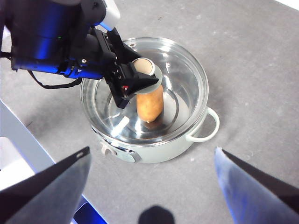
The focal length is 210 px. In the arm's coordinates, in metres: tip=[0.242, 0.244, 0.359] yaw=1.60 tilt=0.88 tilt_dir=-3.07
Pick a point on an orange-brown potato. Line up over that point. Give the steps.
Orange-brown potato: pixel (150, 106)
Where the gripper would land: (158, 205)
Error right in the picture: about -0.015 m
Error up in the picture: about 0.173 m
Picture right, in the arm's axes = (cos(yaw), sin(yaw)) = (cos(1.60), sin(1.60)) = (-0.029, 1.000)
Picture up, in the arm's axes = (-sin(yaw), cos(yaw)) = (-1.000, -0.029)
Move = error right * picture right + error up * picture up = -0.015 * (-0.029, 1.000) + 0.173 * (-1.000, -0.029) = (-0.173, -0.020) m
Target = tip + move = (0.242, 0.244) + (-0.173, -0.020) = (0.069, 0.224) m
Length of the move = sqrt((-0.173)^2 + (-0.020)^2) = 0.174 m
Lined up before the move (within 0.02 m)? 0.174 >= 0.02, so no
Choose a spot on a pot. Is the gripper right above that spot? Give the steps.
Pot: pixel (154, 151)
Where the gripper would land: (158, 205)
Error right in the picture: about -0.007 m
Error up in the picture: about 0.077 m
Picture right, in the arm's axes = (cos(yaw), sin(yaw)) = (cos(1.60), sin(1.60)) = (-0.029, 1.000)
Picture up, in the arm's axes = (-sin(yaw), cos(yaw)) = (-1.000, -0.029)
Move = error right * picture right + error up * picture up = -0.007 * (-0.029, 1.000) + 0.077 * (-1.000, -0.029) = (-0.077, -0.009) m
Target = tip + move = (0.242, 0.244) + (-0.077, -0.009) = (0.165, 0.235) m
Length of the move = sqrt((-0.077)^2 + (-0.009)^2) = 0.078 m
Lined up (within 0.02 m)? 0.078 >= 0.02, so no
